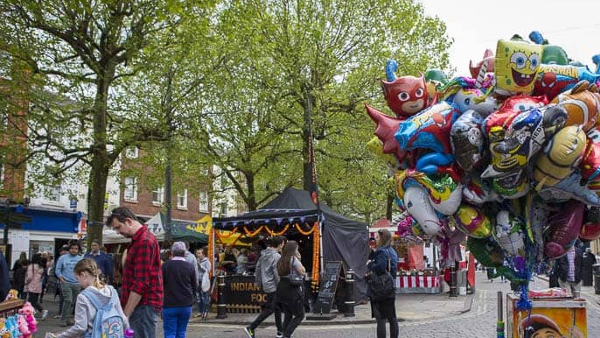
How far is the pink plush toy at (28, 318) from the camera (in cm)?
476.6
